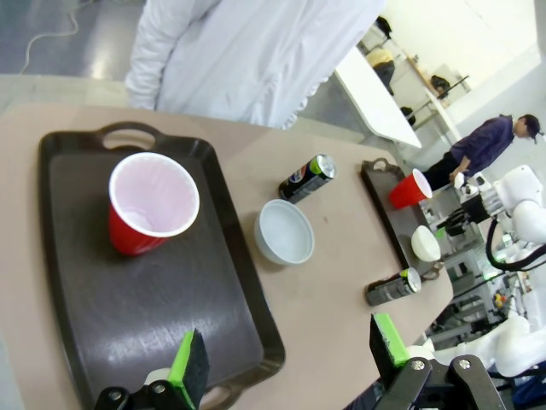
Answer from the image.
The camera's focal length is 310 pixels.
Can you tell if pixel (39, 321) is more than 0.4 m away from the camera?
No.

Can you tell if pixel (367, 114) is more than 2 m away from the camera?
No.

Can you tell if pixel (105, 39) is more than 0.78 m away from the camera?
Yes.

Can you tell if pixel (524, 178) is more than 0.3 m away from the camera?
Yes.

Can you tell if pixel (396, 390) is more than 0.066 m away from the camera?
Yes.

Can you tell if pixel (479, 39) is more than 5 m away from the camera?
No.

What's the spatial distance between pixel (39, 321) and pixel (479, 39)?
About 4.76 m.

At what distance from the camera does pixel (318, 102) appear?
About 2.86 m.

